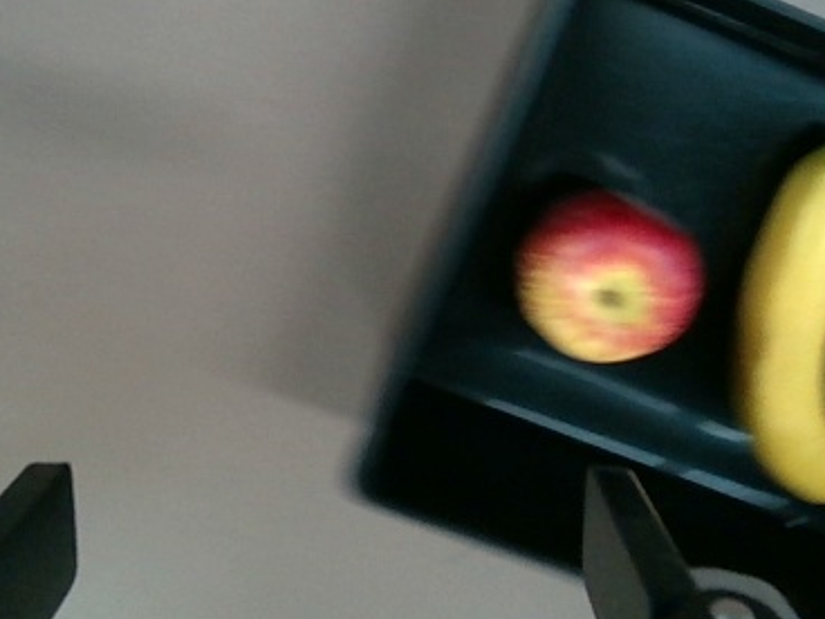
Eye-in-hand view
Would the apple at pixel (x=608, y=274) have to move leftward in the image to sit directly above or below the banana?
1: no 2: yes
1
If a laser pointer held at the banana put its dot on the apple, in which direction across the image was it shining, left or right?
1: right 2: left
2
